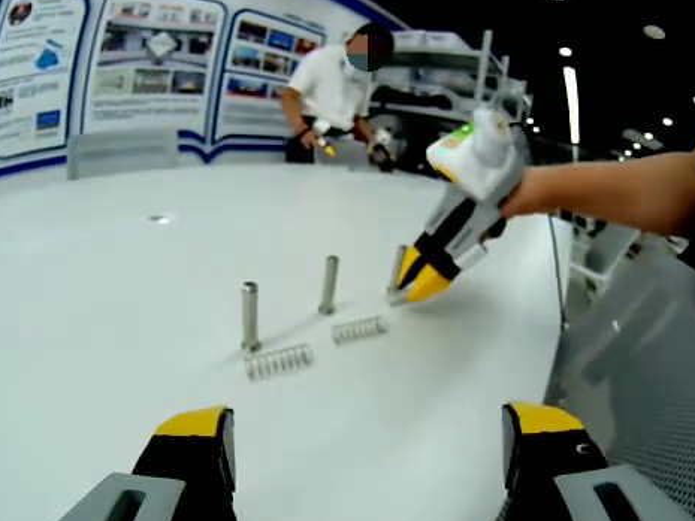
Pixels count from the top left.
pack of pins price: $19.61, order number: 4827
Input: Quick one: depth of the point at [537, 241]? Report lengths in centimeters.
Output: 78.8
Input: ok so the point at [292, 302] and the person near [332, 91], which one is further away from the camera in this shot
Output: person near [332, 91]
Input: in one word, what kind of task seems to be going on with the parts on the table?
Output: assembly
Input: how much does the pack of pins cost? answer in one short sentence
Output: the pack of pins costs $19.61.
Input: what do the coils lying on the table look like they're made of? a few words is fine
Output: thin metal wire
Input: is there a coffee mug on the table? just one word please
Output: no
